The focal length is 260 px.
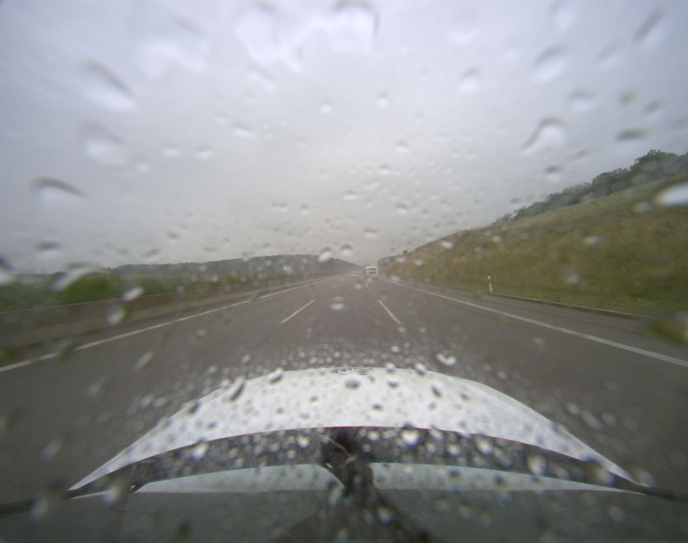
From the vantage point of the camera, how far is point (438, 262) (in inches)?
1800

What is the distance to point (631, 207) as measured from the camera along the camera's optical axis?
17153 mm

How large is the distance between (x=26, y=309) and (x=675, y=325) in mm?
16252

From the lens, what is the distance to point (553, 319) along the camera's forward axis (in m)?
7.76

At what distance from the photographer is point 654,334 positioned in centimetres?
578

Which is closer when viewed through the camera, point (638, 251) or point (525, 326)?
point (525, 326)

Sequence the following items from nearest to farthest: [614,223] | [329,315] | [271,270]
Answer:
[329,315] → [614,223] → [271,270]

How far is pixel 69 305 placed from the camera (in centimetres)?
717

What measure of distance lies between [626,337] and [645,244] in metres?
11.8

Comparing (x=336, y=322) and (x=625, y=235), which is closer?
(x=336, y=322)

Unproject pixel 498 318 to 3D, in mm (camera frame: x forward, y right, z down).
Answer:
(8120, 4734, 1494)

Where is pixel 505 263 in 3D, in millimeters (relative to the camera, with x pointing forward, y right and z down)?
(23383, 14243, -595)

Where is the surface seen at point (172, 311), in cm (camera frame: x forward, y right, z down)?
(1004, -686, 159)

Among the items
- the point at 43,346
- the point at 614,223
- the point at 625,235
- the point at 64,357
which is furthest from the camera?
the point at 614,223

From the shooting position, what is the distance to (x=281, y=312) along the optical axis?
385 inches

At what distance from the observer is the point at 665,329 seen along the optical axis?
6198 mm

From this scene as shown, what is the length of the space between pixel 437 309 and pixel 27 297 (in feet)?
38.9

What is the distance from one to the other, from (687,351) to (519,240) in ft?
77.1

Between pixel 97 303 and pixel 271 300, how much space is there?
760cm

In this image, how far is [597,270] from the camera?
44.6 ft

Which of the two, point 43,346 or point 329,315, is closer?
point 43,346

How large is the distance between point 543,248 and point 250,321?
74.7ft

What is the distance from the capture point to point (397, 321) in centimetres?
776
